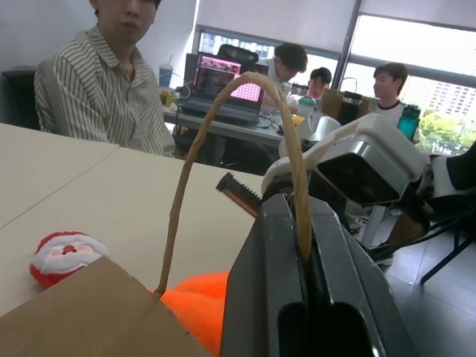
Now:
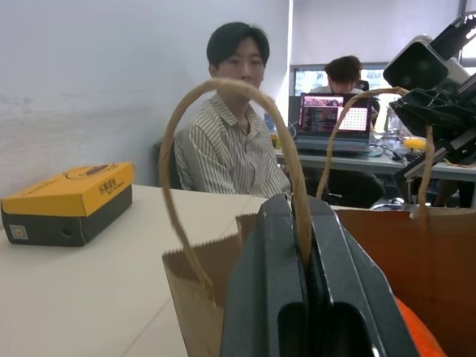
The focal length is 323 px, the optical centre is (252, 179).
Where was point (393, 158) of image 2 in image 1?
[278, 131]
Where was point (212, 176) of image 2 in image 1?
[80, 121]
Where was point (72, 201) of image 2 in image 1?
out of view
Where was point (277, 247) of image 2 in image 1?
on the gripper
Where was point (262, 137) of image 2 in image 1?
[148, 88]
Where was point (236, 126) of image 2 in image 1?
[117, 70]
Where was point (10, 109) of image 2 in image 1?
out of view
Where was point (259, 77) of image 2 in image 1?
[148, 18]
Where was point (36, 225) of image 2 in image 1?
out of view
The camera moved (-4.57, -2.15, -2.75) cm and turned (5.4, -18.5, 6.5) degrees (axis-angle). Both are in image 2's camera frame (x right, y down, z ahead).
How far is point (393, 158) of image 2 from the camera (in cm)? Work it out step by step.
In image 1: (278, 131)
Lens distortion: small
With the camera's turn undone = (278, 131) rotated by (-5.4, 18.5, -6.5) degrees = (384, 150)
Parallax in x = 384 − 393 = -9 px, too small to triangulate
Estimated depth ≈ 116.4 cm
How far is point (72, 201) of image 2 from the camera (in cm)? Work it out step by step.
In image 1: out of view, so can't triangulate
Estimated depth ≈ 54.9 cm
